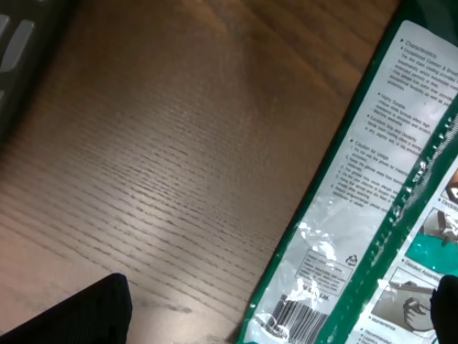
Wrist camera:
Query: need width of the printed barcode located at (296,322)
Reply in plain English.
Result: That'd be about 0.036 metres.
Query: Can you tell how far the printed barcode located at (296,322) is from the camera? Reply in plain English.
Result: I'd say 0.251 metres.
